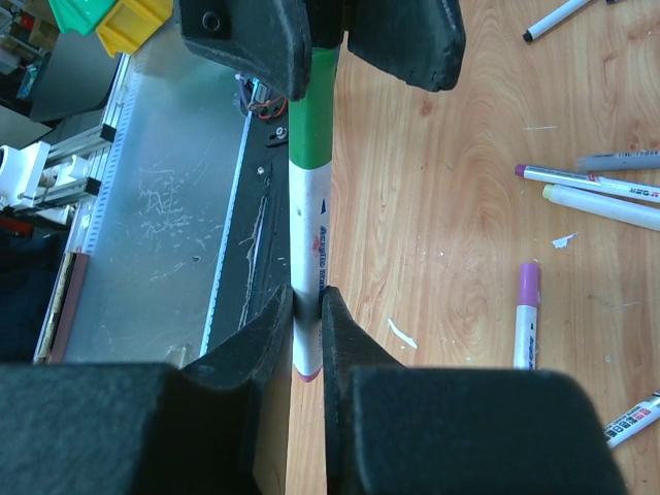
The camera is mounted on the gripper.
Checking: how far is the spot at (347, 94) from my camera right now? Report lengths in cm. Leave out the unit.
44
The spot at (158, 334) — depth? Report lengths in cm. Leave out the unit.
52
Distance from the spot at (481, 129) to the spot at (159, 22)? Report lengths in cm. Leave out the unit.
71
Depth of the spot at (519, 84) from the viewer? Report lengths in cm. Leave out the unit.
33
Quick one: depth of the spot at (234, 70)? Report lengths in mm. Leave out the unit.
587
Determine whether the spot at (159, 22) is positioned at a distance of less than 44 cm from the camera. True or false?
False
